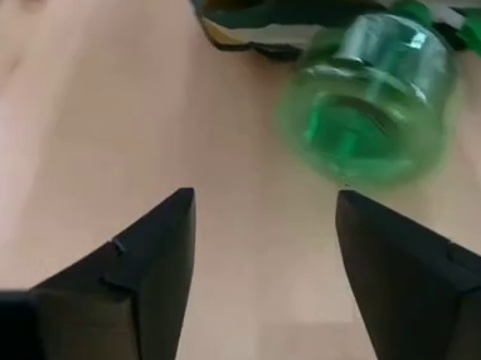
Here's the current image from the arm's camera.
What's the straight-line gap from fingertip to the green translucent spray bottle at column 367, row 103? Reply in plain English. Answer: Measured from the fingertips, the green translucent spray bottle at column 367, row 103 is 4.0 in away.
